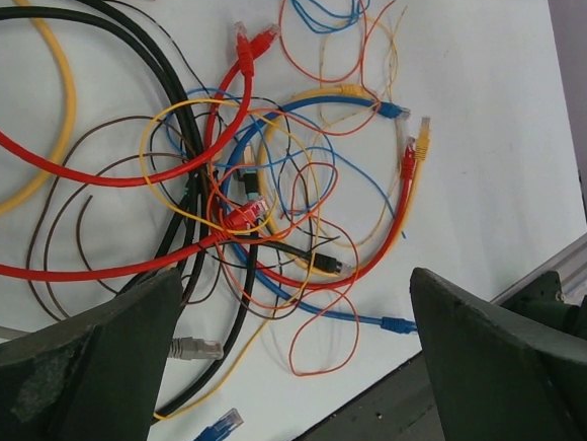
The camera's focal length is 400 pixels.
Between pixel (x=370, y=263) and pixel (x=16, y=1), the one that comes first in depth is pixel (x=16, y=1).
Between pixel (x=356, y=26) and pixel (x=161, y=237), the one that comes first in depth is pixel (x=161, y=237).
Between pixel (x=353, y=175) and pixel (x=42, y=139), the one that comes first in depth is pixel (x=42, y=139).
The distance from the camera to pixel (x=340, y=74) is 376 mm.
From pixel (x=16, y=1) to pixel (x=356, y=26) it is 277 mm.
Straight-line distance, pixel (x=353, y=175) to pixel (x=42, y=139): 252 mm.
